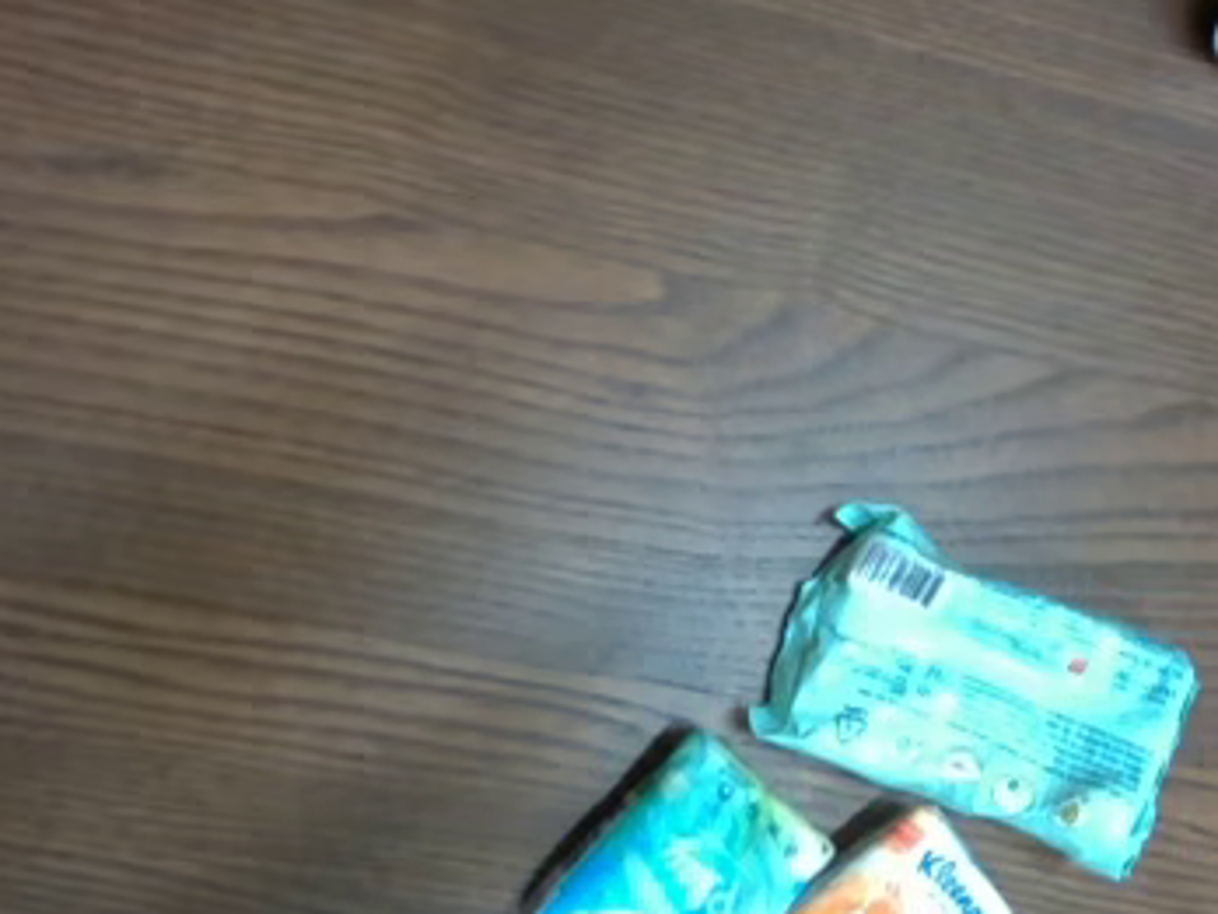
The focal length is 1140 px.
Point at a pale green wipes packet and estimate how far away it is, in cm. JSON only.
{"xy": [960, 688], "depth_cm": 32.9}
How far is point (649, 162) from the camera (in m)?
0.342
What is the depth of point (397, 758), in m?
0.325
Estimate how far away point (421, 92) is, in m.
0.331
